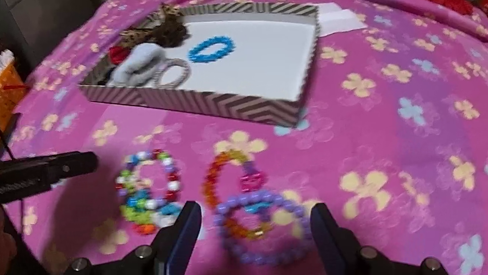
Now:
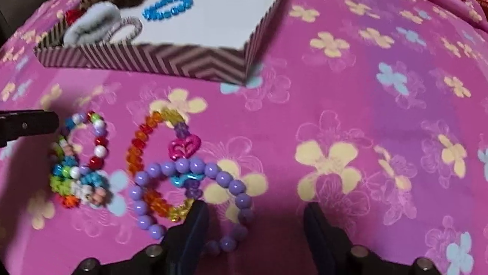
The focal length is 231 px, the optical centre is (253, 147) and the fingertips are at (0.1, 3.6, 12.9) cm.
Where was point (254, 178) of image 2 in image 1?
[312, 203]
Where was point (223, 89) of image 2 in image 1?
[277, 131]
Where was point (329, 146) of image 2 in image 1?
[365, 175]
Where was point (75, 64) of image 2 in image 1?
[127, 102]
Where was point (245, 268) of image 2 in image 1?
[309, 273]
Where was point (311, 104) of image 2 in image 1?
[349, 141]
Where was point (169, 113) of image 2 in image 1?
[235, 153]
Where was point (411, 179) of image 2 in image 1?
[429, 195]
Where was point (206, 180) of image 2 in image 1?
[275, 207]
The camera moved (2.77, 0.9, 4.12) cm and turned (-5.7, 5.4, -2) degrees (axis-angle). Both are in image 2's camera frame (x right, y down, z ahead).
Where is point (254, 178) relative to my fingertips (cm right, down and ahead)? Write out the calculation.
Match in image 1: (312, 203)
Lens distortion: too large to triangulate
Depth ≈ 14.2 cm
Right of the camera = (x − centre x) × depth / focal length = (254 − 253) × 14.2 / 231 = 0.1 cm
Down from the camera = (y − centre y) × depth / focal length = (178 − 147) × 14.2 / 231 = 1.9 cm
From the fingertips = (right, down, depth) − fingertips = (0.1, 1.9, 14.2) − (0.1, 3.6, 12.9) = (0.0, -1.7, 1.3) cm
Would closing now pinch that exact spot? no
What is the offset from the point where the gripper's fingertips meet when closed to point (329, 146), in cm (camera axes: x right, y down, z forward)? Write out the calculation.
Match in image 1: (365, 175)
Lens distortion: too large to triangulate
Depth ≈ 15.1 cm
Right of the camera ≈ 5.2 cm
Down from the camera ≈ -0.1 cm
From the fingertips = (right, down, depth) − fingertips = (5.2, -0.1, 15.1) − (0.1, 3.6, 12.9) = (5.1, -3.7, 2.2) cm
Would closing now pinch that exact spot? no
